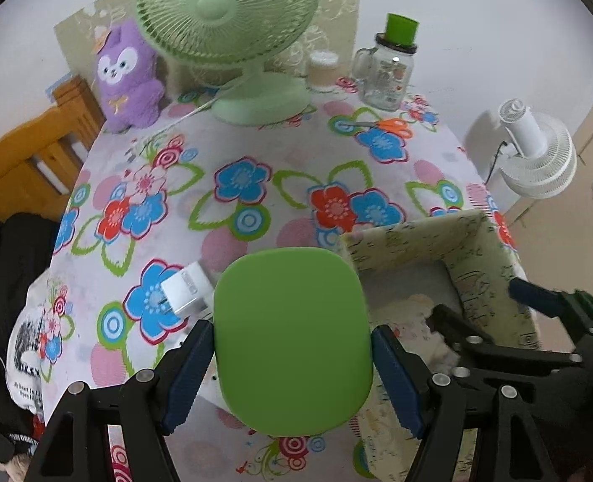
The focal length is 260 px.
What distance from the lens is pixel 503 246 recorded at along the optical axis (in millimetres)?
176

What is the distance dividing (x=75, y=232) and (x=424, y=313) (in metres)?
0.48

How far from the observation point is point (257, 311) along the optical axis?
0.369ft

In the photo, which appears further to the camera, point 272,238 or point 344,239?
point 272,238

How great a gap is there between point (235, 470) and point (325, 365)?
0.623 ft

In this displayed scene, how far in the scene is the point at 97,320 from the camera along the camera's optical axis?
23.0 centimetres

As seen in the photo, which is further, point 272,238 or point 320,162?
point 320,162

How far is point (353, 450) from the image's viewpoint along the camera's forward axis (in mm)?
182

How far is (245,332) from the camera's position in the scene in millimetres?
109

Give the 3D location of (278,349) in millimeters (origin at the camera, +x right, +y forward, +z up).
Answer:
(-8, 106, -48)

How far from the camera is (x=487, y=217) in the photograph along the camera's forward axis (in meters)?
0.19

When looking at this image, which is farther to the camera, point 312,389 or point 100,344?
point 100,344

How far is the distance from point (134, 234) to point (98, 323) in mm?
123

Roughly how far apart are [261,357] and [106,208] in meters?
0.35

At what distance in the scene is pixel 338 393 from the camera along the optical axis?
0.10 metres

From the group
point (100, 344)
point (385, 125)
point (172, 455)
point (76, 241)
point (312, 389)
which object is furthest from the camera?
point (385, 125)

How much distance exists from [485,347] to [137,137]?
0.54 m

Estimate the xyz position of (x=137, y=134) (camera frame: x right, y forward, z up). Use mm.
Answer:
(-294, 385, 203)

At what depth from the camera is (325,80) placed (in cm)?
42.2

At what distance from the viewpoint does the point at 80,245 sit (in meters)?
0.28

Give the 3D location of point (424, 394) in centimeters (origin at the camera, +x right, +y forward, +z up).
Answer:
(4.0, 6.2, -4.6)

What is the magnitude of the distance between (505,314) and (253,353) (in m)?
0.22

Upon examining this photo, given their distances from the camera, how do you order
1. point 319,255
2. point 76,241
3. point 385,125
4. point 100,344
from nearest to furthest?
1. point 319,255
2. point 100,344
3. point 76,241
4. point 385,125
